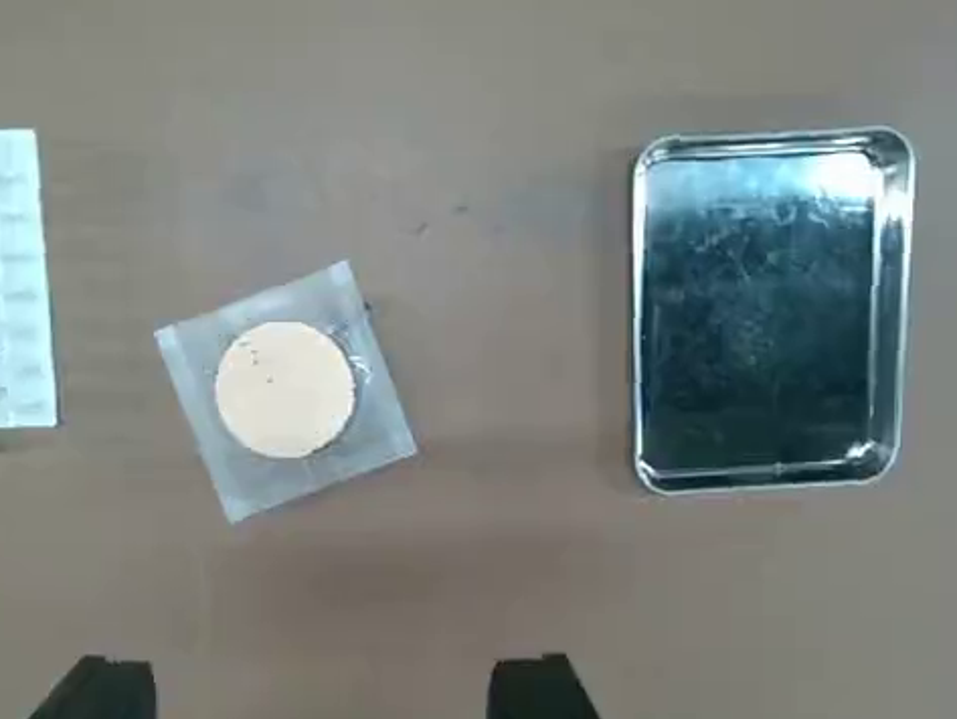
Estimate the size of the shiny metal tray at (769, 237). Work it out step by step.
Actual size ~ 26.4 cm
Edge pixels: (773, 134), (773, 485)
Size in pixels = 485 - 134 = 351 px
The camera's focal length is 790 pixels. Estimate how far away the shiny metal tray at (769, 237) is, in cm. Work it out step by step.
Distance from the camera = focal length * actual size / size in pixels = 790 * 26.4 / 351 = 59.4 cm
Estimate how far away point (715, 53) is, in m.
0.563
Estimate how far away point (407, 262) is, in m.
0.585
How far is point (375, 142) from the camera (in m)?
0.572
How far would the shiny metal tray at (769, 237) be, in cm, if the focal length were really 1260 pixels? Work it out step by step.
Distance from the camera = focal length * actual size / size in pixels = 1260 * 26.4 / 351 = 94.8 cm
